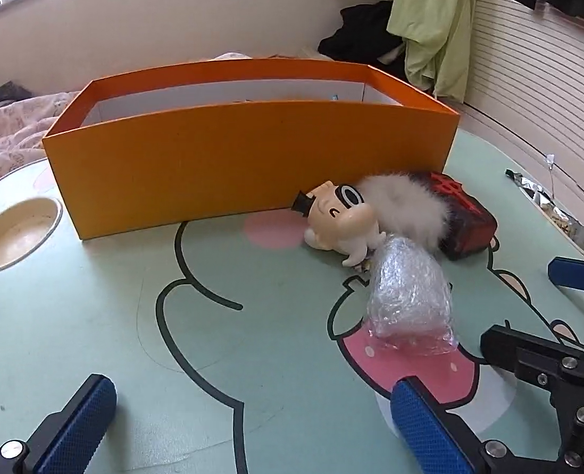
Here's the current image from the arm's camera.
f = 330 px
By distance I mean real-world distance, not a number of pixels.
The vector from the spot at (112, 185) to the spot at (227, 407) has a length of 12.0 centimeters.
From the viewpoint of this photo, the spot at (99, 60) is 104.7 centimeters away.
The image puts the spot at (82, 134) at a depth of 12.3 centimeters.
